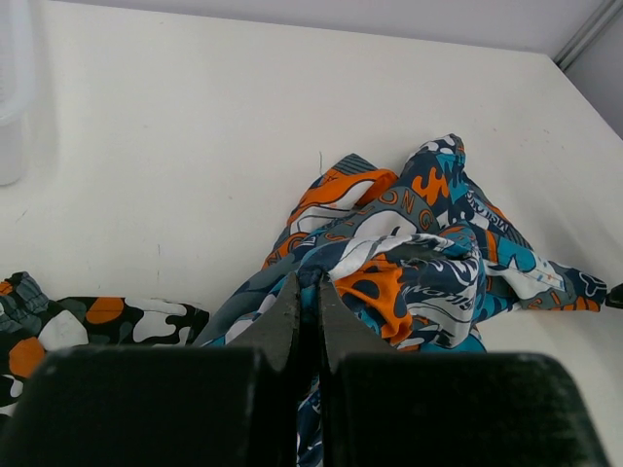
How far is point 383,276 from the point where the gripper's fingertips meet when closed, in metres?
0.03

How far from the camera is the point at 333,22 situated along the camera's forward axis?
0.59 metres

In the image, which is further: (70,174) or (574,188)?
(574,188)

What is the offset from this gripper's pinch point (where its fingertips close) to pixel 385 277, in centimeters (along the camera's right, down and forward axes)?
(3.2, 0.2, 0.9)

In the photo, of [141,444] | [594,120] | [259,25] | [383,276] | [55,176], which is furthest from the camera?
[594,120]

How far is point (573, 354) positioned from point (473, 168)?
0.818 feet

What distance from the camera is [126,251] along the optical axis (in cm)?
32.9

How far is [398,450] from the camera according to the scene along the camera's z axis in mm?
31

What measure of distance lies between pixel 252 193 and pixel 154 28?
0.27 meters

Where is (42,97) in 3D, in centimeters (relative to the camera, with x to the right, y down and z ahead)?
(-26.5, -13.0, 37.6)

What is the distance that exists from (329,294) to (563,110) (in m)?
0.73

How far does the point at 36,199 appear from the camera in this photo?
33.1 cm

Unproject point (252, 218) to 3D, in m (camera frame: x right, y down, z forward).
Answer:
(-0.059, -0.012, 0.378)

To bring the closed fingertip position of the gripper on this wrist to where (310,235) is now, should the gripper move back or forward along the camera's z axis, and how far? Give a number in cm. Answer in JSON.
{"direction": "forward", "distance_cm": 19.5}

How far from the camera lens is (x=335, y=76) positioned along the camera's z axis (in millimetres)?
537

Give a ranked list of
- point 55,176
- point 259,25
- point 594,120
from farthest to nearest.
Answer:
point 594,120
point 259,25
point 55,176

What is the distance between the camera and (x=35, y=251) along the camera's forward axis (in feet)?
1.01

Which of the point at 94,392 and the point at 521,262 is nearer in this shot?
the point at 94,392

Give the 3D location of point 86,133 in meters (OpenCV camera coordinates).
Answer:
(-0.221, -0.094, 0.374)

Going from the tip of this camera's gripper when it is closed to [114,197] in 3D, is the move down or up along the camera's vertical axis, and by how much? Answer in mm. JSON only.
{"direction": "up", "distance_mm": 48}

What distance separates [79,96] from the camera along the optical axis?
1.288 feet

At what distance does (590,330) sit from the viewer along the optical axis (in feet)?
1.38

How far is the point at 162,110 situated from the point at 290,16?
27.9 centimetres

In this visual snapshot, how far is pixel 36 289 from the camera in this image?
0.26 metres

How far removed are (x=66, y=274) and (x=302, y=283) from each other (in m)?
0.26

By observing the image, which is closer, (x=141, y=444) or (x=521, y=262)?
(x=141, y=444)

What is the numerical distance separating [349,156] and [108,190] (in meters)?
0.25
